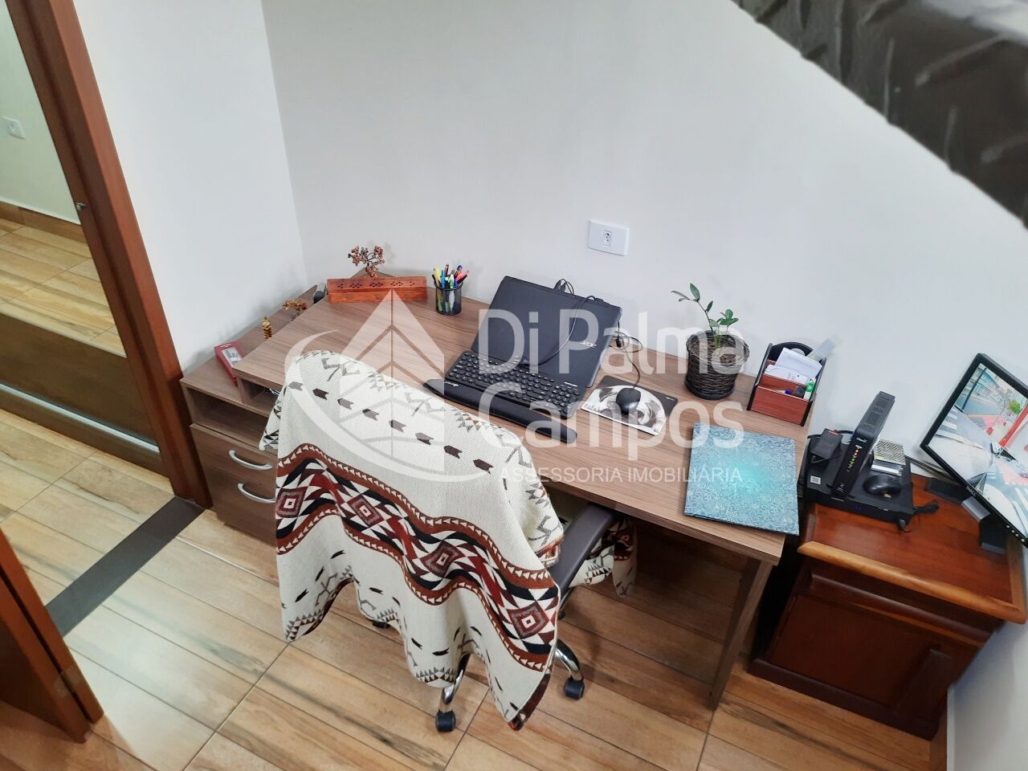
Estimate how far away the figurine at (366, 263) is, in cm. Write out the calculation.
Edge pixels: (348, 257), (384, 257)
True size ≈ 12.1 cm
Apparent size = 384 - 348 = 36 px
Focal length ≈ 710 px
Distance = focal length * true size / apparent size = 710 * 12.1 / 36 = 238.6 cm
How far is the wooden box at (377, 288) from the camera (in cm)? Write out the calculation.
Edge pixels: (327, 289), (427, 287)
True size ≈ 32.9 cm
Apparent size = sqrt((427 - 327)^2 + (289 - 287)^2) = 100 px
Distance = focal length * true size / apparent size = 710 * 32.9 / 100 = 233.6 cm
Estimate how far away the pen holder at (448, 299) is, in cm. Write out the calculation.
Edge pixels: (448, 288), (448, 315)
True size ≈ 8.8 cm
Apparent size = 315 - 288 = 27 px
Distance = focal length * true size / apparent size = 710 * 8.8 / 27 = 231.4 cm
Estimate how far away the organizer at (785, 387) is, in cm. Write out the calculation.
Edge pixels: (829, 338), (797, 425)
True size ≈ 24.8 cm
Apparent size = sqrt((829 - 797)^2 + (425 - 338)^2) = 93 px
Distance = focal length * true size / apparent size = 710 * 24.8 / 93 = 189.3 cm
